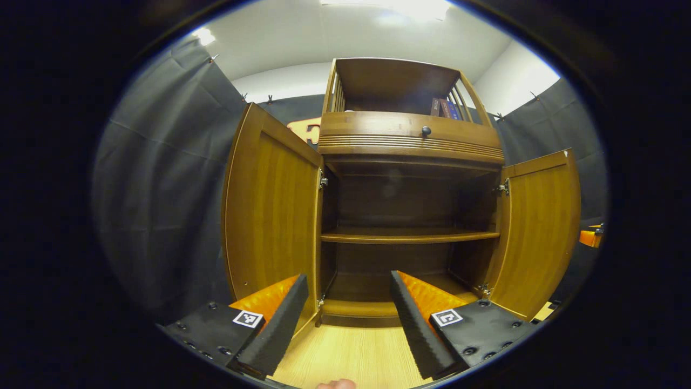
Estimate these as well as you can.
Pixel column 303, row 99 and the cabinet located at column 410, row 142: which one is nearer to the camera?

the cabinet located at column 410, row 142

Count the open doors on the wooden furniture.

There are two open doors.

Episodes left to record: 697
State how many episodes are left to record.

697 episodes

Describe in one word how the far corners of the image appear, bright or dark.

Dark

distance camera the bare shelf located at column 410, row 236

around 0.430 m

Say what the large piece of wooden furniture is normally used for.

storing things

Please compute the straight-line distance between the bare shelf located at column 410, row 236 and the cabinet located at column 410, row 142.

around 0.282 m

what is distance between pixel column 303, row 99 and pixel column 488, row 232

around 1.373 m

